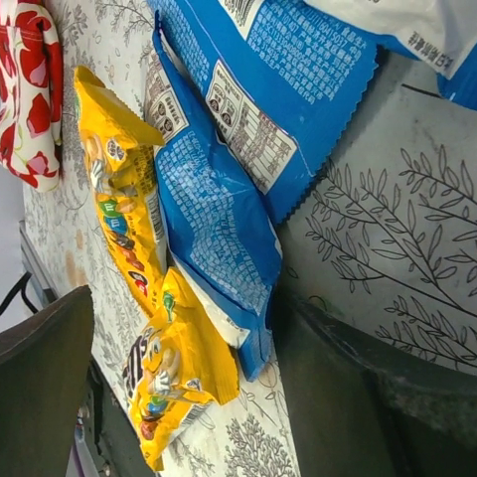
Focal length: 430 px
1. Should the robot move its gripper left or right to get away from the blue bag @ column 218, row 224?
left
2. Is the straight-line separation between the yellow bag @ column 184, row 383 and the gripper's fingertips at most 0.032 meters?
no
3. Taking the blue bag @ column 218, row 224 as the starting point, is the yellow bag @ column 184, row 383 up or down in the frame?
down
